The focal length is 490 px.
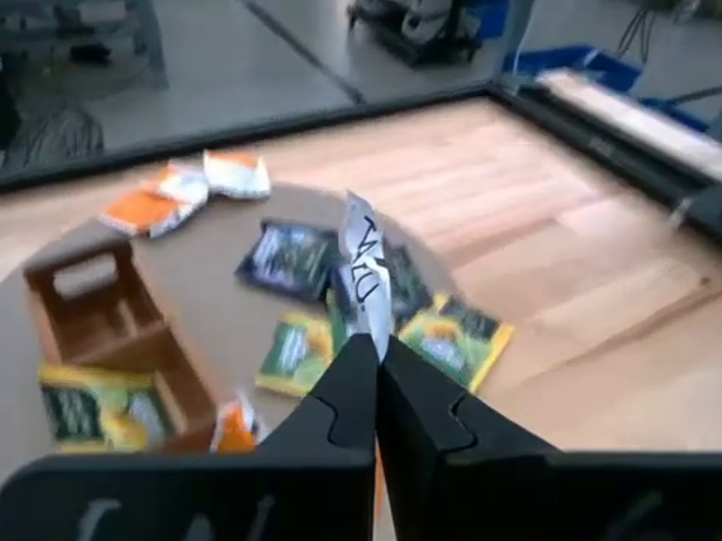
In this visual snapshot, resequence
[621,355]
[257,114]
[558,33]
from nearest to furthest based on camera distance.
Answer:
[621,355] → [257,114] → [558,33]

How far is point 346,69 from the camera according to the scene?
2.88 metres

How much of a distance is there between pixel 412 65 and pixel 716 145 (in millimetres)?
2596

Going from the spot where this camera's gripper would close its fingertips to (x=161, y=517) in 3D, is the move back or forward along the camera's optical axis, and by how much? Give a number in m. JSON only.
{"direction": "back", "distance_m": 0.076}

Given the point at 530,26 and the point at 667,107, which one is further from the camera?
the point at 530,26

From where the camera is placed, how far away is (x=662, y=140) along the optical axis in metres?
0.62

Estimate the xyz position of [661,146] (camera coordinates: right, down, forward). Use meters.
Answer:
(0.350, -0.145, 0.590)

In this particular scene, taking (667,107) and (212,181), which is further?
(667,107)

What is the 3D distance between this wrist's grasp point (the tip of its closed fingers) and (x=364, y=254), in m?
0.03

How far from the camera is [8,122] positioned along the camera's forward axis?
197.3 centimetres

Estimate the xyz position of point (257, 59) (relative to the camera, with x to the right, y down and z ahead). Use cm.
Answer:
(-63.0, -128.0, 291.8)

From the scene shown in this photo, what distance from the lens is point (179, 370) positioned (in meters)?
0.30

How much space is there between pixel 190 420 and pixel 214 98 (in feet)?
8.29

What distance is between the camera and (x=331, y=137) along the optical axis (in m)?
0.59

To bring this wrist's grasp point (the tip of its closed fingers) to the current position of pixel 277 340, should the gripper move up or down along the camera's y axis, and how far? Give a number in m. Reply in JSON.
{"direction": "down", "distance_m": 0.031}

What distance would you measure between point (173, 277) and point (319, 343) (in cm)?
14.3

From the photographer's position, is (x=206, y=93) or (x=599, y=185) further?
(x=206, y=93)

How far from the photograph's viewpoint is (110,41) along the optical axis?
262.1 cm

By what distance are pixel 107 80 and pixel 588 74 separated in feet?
8.36

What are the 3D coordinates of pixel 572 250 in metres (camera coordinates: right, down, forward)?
(0.194, -0.019, 0.463)

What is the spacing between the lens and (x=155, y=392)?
0.981ft

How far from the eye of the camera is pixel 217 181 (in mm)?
482

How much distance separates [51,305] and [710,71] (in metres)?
3.73

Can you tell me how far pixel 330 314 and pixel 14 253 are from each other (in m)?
0.28

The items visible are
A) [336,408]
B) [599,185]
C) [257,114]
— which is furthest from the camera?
[257,114]

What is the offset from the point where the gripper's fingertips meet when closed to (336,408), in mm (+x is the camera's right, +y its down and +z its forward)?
(-7, 0, -40)

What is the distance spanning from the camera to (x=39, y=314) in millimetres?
294
